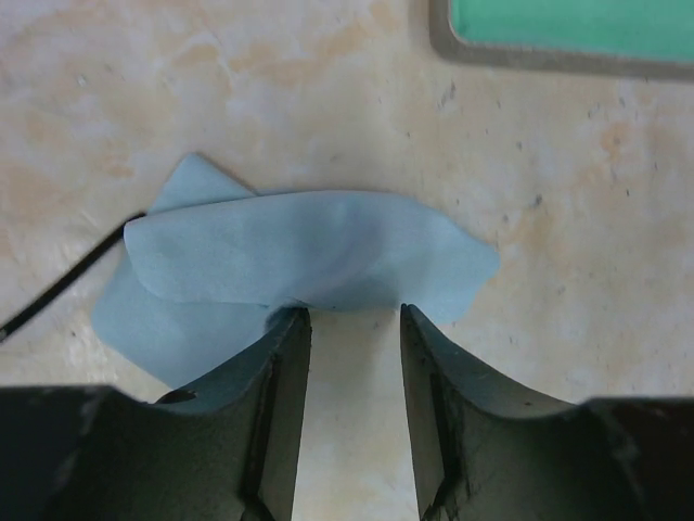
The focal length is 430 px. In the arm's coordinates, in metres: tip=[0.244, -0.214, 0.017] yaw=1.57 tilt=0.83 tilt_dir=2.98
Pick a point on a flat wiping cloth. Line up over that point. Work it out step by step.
Flat wiping cloth: pixel (305, 255)
Going straight down, the gripper lands at: (352, 313)
Error right in the picture ≈ -0.017 m
Error up in the picture ≈ 0.021 m
Picture right, in the arm's axes = (cos(yaw), sin(yaw)) = (cos(1.57), sin(1.57)) = (0.001, 1.000)
Picture up, in the arm's axes = (-sin(yaw), cos(yaw)) = (-1.000, 0.001)
Move = error right × picture right + error up × picture up = -0.017 × (0.001, 1.000) + 0.021 × (-1.000, 0.001) = (-0.021, -0.017) m
Goal = tip + move = (0.244, -0.214) + (-0.021, -0.017) = (0.223, -0.231) m
Distance to move = √((-0.021)² + (-0.017)²) = 0.027 m
Lined up before the move (within 0.02 m)? 0.027 ≥ 0.02, so no
